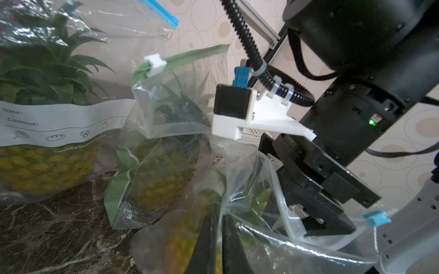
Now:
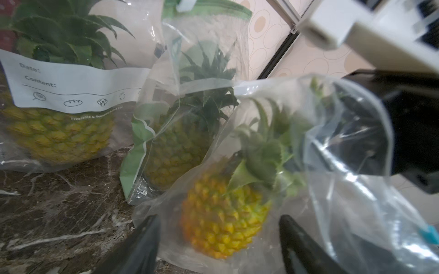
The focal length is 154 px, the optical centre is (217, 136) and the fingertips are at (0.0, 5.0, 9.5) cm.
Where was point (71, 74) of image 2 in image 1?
[53, 112]
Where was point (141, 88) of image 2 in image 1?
[124, 117]
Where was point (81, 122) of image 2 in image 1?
[64, 153]
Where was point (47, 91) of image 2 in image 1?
[29, 129]
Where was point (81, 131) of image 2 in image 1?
[64, 161]
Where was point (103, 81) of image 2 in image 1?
[84, 115]
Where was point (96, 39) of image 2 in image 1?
[77, 79]
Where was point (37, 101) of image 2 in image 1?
[19, 139]
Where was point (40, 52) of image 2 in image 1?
[23, 94]
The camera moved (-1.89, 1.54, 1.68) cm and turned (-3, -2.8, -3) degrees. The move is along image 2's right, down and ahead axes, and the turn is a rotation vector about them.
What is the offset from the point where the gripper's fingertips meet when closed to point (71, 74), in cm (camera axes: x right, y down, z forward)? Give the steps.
In image 1: (53, 112)
Lens distortion: small, but non-square pixels can throw off triangulation
Depth ≈ 14.7 cm
Right of the camera ≈ -14.0 cm
Down from the camera ≈ -5.6 cm
From the fingertips = (right, down, depth) - fingertips = (-14.0, -5.6, 14.7) - (0.0, 5.0, 9.5) = (-14.0, -10.6, 5.2) cm
If I closed now, would that point be between the fingertips? no
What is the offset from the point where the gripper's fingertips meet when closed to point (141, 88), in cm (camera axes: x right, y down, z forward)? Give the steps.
In image 1: (124, 117)
Lens distortion: small, but non-square pixels can throw off triangulation
Depth ≈ 21.3 cm
Right of the camera ≈ -10.5 cm
Down from the camera ≈ -6.3 cm
From the fingertips = (right, down, depth) - fingertips = (-10.5, -6.3, 21.3) - (0.0, 5.0, 9.5) = (-10.5, -11.3, 11.8) cm
If I closed now, would that point be between the fingertips? no
